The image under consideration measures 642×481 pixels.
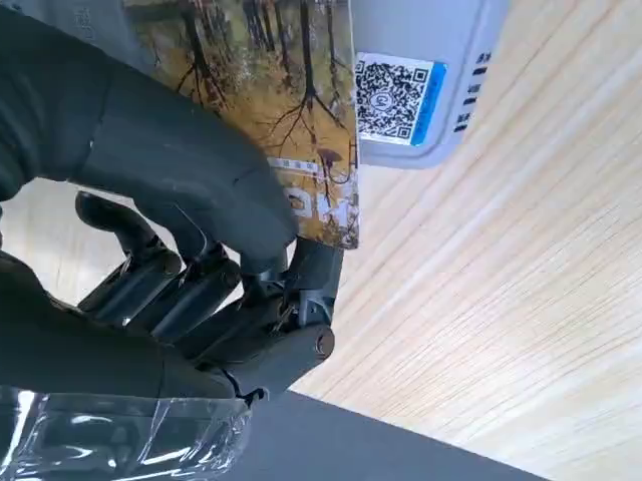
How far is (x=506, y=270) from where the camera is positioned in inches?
7.20

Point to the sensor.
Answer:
[434,61]

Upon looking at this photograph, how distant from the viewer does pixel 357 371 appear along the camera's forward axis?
0.240 meters

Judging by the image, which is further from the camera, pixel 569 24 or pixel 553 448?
pixel 553 448

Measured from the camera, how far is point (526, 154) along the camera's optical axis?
0.482 ft

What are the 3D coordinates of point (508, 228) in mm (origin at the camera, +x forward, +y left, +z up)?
(168, -71, 4)

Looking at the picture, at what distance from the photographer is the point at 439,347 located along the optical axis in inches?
8.71

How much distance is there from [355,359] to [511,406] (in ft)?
0.333

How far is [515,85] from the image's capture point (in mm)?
132

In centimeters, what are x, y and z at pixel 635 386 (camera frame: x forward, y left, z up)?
(23.4, -16.5, -7.7)

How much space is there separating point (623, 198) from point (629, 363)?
0.109m

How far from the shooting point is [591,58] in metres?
0.125

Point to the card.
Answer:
(271, 100)

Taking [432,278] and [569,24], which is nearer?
[569,24]

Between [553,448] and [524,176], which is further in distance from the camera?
[553,448]

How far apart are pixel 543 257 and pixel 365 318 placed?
8.0 centimetres

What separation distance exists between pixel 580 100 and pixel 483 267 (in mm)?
73

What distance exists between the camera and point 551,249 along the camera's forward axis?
174mm

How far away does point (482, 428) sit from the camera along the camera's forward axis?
0.904ft
